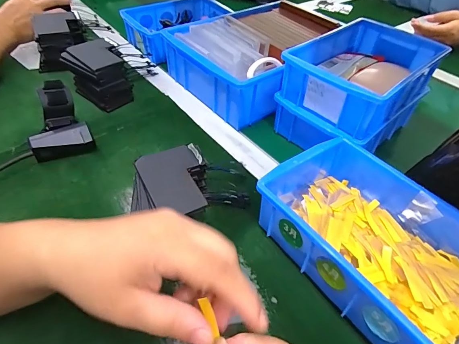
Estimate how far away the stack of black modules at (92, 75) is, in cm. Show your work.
Edge pixels: (83, 42), (116, 109)
Physical span ≈ 11.3 cm
Apparent span = sqrt((116 - 83)^2 + (109 - 42)^2) = 75 px
Focal length ≈ 320 px
Depth = focal length * physical span / apparent span = 320 * 11.3 / 75 = 48.2 cm
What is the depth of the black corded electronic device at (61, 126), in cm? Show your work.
Edge pixels: (59, 80), (59, 159)
Physical span ≈ 9.8 cm
Apparent span = 159 - 80 = 79 px
Depth = focal length * physical span / apparent span = 320 * 9.8 / 79 = 39.7 cm
